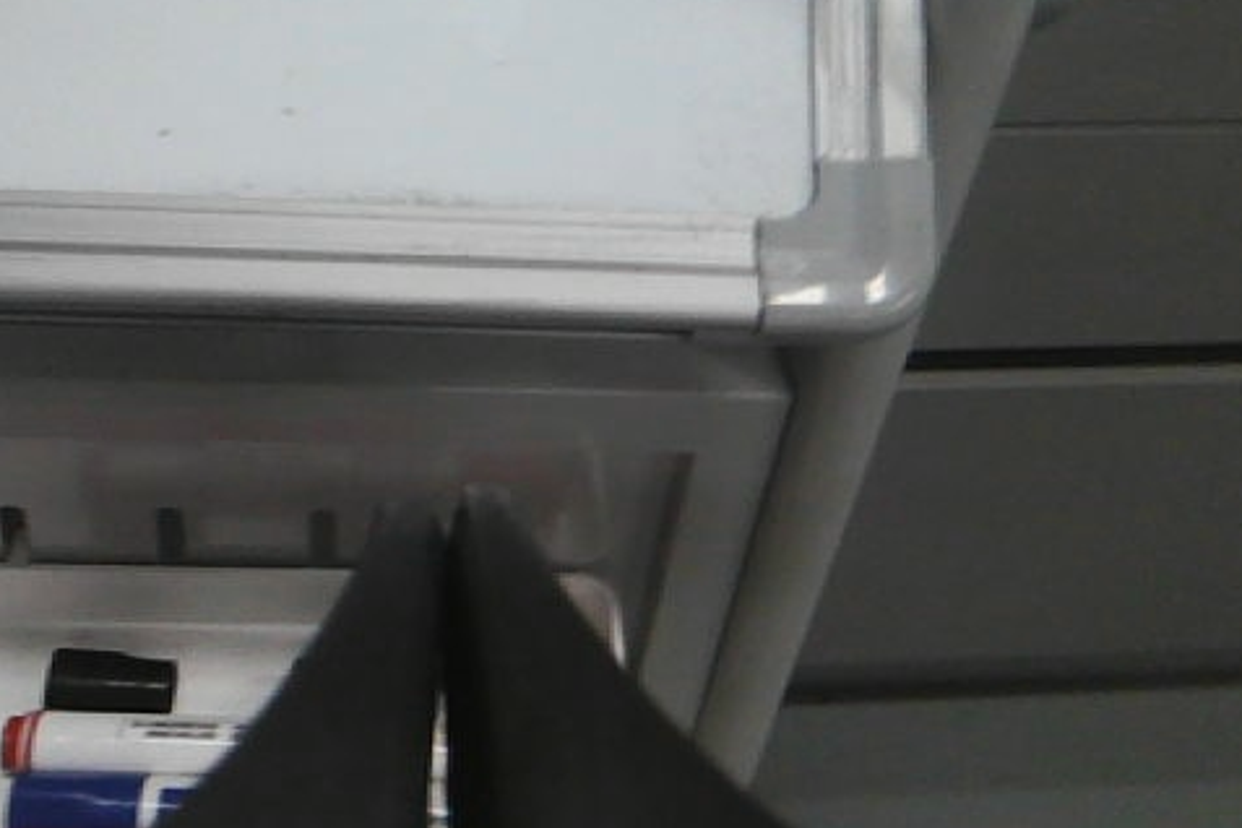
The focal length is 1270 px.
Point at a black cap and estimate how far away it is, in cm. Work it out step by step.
Location: (108, 680)
Edge pixels: (45, 680), (175, 680)
Apparent size = 175 - 45 = 130 px
True size: about 3.3 cm
Distance from the camera = focal length * true size / apparent size = 1270 * 3.3 / 130 = 32.2 cm
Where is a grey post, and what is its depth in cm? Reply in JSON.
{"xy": [969, 37], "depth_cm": 23.4}
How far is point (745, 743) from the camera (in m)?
0.369
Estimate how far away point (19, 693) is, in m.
0.330
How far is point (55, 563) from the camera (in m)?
0.343
